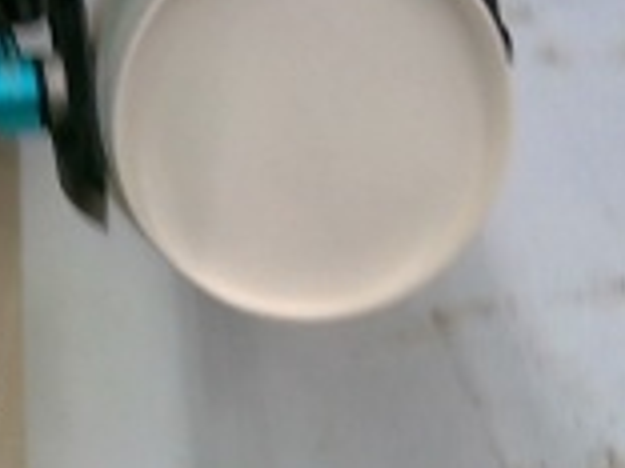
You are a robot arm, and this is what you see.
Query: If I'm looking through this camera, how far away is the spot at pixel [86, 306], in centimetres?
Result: 30.2 cm
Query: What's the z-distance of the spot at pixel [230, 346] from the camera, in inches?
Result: 11.5 in
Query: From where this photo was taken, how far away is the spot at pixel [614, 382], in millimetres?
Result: 290 mm
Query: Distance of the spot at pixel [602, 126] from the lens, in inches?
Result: 15.2 in
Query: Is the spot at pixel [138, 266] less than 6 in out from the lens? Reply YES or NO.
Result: NO
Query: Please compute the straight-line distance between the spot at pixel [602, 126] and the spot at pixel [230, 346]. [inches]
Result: 7.7 in
